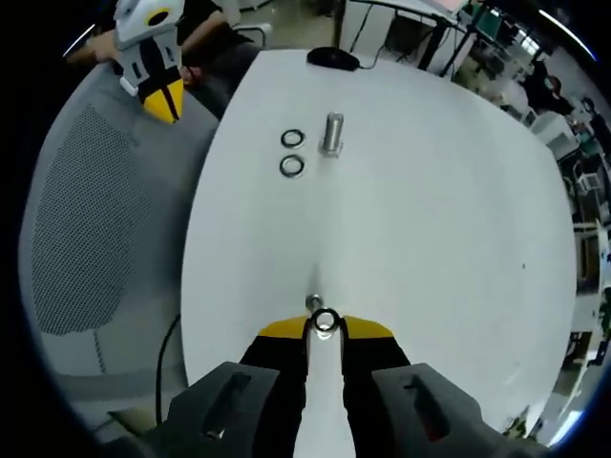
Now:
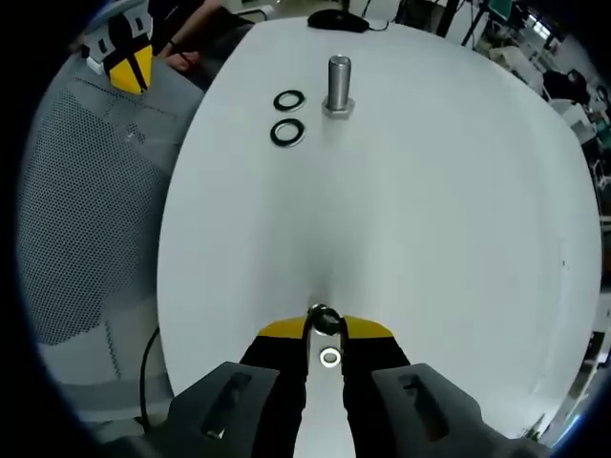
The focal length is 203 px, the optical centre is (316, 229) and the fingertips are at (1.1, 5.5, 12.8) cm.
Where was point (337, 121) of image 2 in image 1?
[330, 159]
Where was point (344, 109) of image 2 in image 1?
[335, 149]
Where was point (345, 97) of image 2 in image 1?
[337, 142]
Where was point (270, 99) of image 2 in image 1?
[278, 136]
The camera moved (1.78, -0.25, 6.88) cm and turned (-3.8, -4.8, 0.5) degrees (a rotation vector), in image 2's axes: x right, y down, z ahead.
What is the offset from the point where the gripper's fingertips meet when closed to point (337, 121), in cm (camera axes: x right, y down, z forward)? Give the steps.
Same point in image 1: (330, 159)
Lens distortion: too large to triangulate
Estimated depth ≈ 18.6 cm
Right of the camera ≈ 2.1 cm
Down from the camera ≈ -11.1 cm
Offset = (right, down, depth) − fingertips = (2.1, -11.1, 18.6) − (1.1, 5.5, 12.8) = (1.0, -16.6, 5.8) cm
Between the fingers? no
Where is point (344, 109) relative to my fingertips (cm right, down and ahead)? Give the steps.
Same point in image 1: (335, 149)
Lens distortion: too large to triangulate
Estimated depth ≈ 17.5 cm
Right of the camera ≈ 2.7 cm
Down from the camera ≈ -12.0 cm
Offset = (right, down, depth) − fingertips = (2.7, -12.0, 17.5) − (1.1, 5.5, 12.8) = (1.6, -17.5, 4.7) cm
Between the fingers? no
